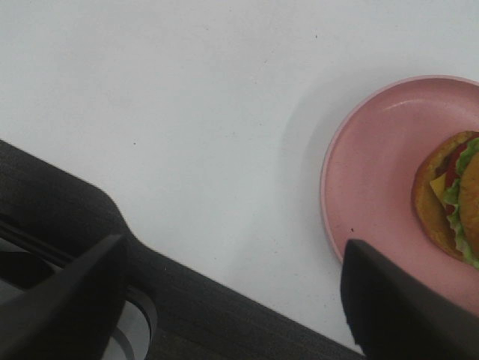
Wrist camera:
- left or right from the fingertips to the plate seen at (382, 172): right
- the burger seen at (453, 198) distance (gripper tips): 21.9 centimeters
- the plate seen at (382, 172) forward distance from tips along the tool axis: 19.3 centimeters
